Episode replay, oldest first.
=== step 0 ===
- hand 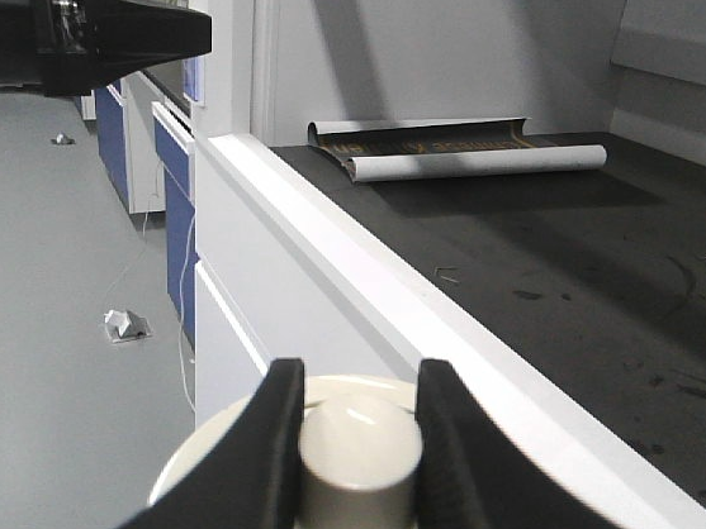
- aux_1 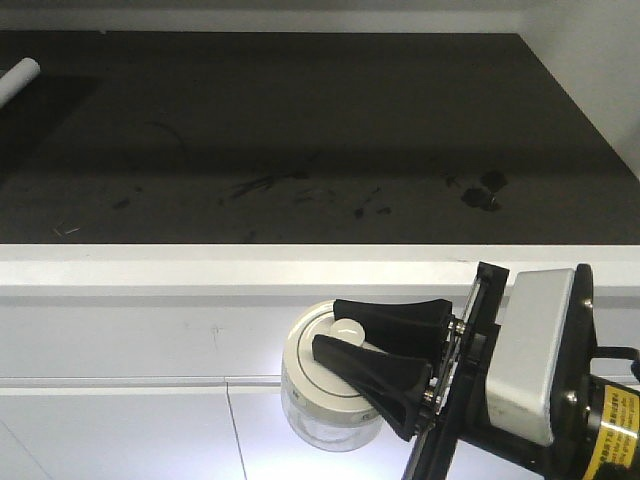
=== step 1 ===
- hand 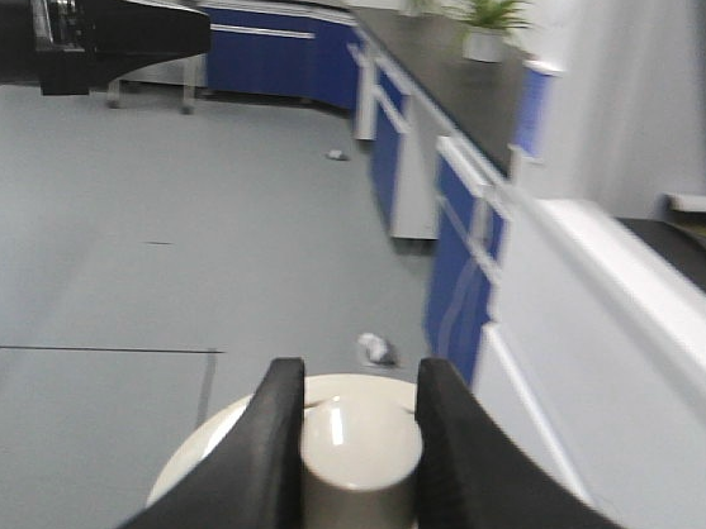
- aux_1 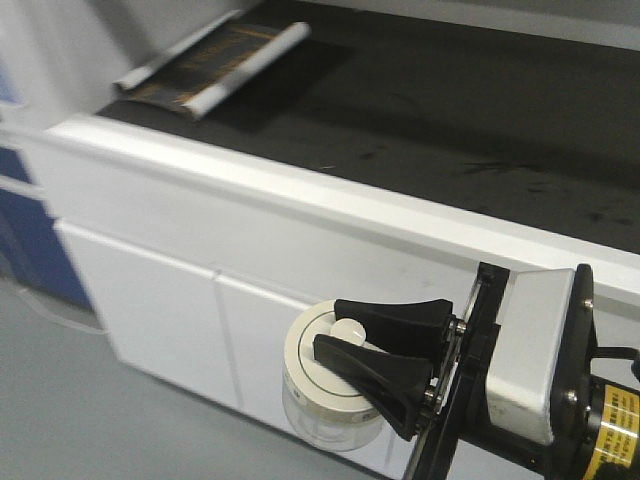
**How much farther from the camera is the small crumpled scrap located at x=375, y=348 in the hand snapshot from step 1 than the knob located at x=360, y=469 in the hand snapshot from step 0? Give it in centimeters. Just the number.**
181.2

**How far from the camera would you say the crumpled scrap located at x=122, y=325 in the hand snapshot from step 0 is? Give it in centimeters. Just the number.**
193.0

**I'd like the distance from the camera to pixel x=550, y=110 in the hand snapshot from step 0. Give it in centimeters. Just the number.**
114.8

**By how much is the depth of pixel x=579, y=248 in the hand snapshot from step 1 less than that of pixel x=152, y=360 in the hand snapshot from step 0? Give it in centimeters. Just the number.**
118.9

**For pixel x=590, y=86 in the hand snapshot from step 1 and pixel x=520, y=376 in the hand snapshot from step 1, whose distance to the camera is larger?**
pixel x=520, y=376 in the hand snapshot from step 1

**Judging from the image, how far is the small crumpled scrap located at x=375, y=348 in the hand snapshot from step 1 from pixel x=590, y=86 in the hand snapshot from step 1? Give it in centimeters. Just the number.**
131.7

